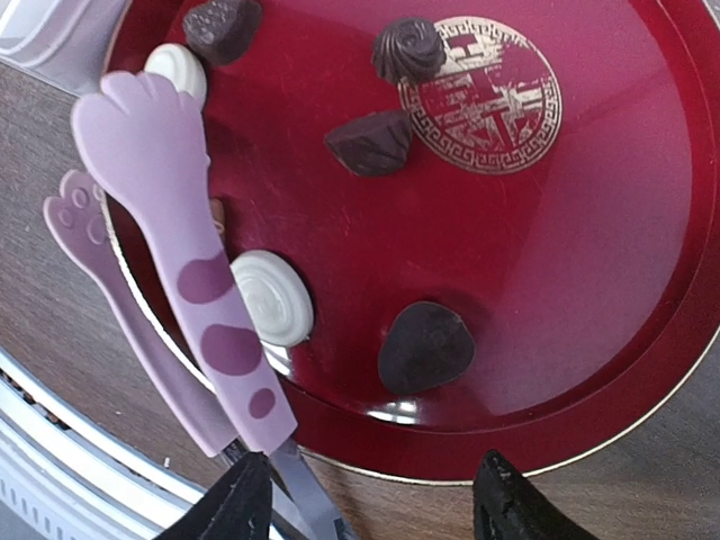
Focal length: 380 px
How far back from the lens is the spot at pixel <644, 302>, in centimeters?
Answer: Roughly 14.4 centimeters
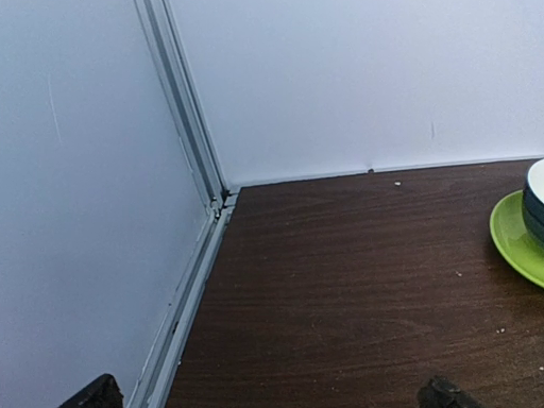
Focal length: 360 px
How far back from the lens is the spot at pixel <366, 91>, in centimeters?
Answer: Roughly 42.3 centimeters
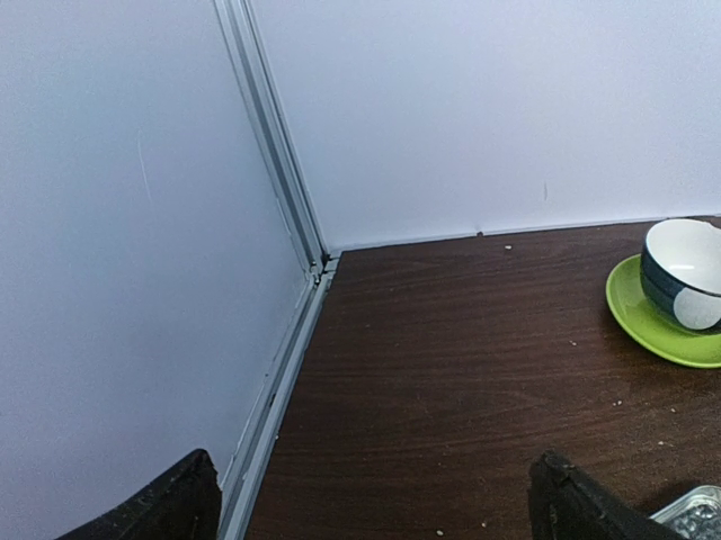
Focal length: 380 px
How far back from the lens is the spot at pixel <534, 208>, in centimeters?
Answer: Roughly 44.2 centimeters
